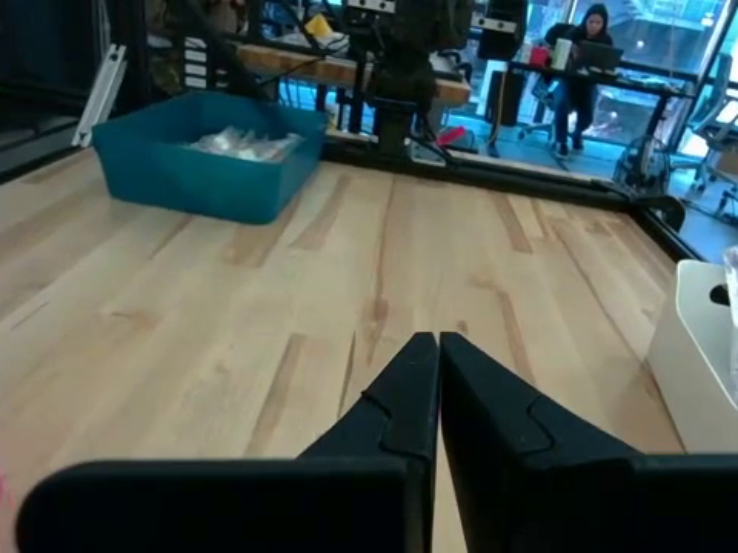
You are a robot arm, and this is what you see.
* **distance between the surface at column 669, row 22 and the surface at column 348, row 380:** 4513 millimetres.
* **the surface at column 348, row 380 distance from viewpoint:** 323 millimetres.
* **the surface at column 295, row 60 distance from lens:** 1648 millimetres.
